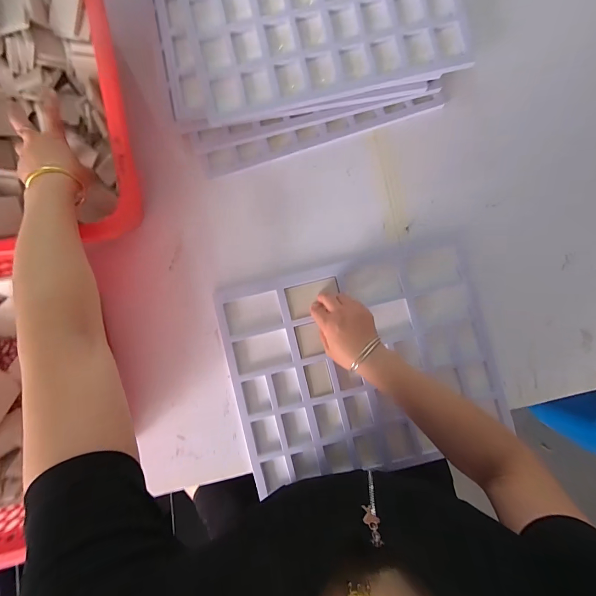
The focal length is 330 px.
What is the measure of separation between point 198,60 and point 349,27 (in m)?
0.238

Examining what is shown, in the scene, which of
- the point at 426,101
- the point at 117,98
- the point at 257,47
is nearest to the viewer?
the point at 117,98

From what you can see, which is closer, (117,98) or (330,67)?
(117,98)

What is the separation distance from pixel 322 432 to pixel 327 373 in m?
0.097

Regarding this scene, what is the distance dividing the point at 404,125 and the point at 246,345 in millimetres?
462

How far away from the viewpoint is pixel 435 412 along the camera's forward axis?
400mm

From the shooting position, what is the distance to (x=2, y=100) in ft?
1.553

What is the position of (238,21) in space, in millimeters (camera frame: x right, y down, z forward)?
(-92, -428, 506)

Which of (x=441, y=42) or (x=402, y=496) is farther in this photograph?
(x=402, y=496)

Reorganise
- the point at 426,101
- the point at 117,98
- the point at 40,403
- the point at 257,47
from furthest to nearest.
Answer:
the point at 426,101, the point at 257,47, the point at 117,98, the point at 40,403

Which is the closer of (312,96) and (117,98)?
(117,98)

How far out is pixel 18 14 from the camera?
1.394 ft

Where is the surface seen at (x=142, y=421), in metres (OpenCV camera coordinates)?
(-0.251, 0.200, 0.527)

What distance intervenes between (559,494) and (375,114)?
1.899ft

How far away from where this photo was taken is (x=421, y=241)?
556mm

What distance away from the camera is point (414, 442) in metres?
0.525

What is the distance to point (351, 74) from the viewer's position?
0.510m

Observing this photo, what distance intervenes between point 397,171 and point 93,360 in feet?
1.712

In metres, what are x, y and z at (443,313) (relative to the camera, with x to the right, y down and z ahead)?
(0.243, 0.026, 0.546)

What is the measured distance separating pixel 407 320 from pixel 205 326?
13.34 inches

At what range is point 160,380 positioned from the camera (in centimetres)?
54.1

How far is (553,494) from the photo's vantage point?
326 mm

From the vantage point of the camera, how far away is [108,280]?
0.528 metres
